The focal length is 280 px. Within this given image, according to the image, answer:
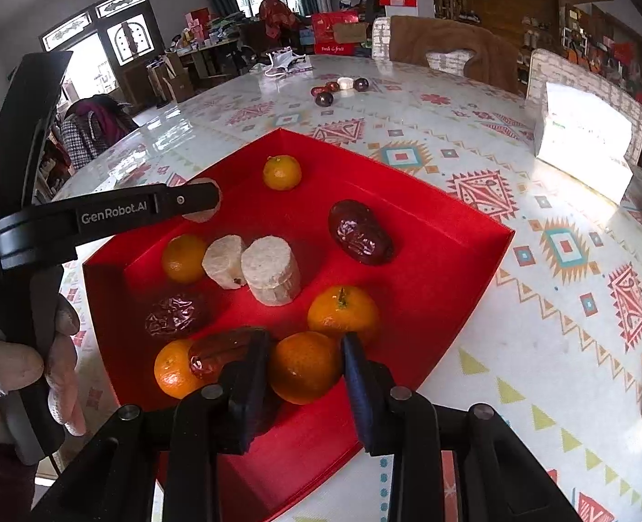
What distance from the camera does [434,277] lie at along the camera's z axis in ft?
0.556

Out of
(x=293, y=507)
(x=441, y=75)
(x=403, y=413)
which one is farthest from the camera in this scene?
(x=441, y=75)

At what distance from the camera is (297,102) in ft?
1.321

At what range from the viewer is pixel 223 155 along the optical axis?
0.315 meters

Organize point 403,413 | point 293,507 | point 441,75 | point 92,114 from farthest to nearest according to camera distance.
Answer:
point 92,114 > point 441,75 > point 293,507 > point 403,413

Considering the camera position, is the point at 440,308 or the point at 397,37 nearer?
the point at 440,308

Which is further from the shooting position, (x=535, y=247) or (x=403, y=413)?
(x=535, y=247)

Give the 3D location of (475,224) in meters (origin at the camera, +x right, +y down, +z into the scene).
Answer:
(0.101, -0.024, 0.163)

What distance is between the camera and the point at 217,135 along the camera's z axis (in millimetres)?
365

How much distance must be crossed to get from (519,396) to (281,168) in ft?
0.775

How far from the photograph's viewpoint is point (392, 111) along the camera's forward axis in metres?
0.342

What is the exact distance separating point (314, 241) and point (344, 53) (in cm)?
268.7

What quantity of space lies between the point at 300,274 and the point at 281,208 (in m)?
0.072

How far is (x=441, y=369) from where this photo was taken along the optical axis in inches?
5.35

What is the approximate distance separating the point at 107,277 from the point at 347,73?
56.7cm

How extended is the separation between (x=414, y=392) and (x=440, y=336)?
7.8cm

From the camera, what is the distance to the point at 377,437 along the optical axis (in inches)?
2.54

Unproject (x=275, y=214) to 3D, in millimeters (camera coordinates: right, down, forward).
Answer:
(-37, -38, 224)

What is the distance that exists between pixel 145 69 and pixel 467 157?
5.133 m

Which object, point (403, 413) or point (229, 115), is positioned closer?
point (403, 413)

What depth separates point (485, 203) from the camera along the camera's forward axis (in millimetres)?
211

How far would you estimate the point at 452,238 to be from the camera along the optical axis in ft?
0.608

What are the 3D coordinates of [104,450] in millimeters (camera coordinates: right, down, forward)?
(-55, 49, 44)
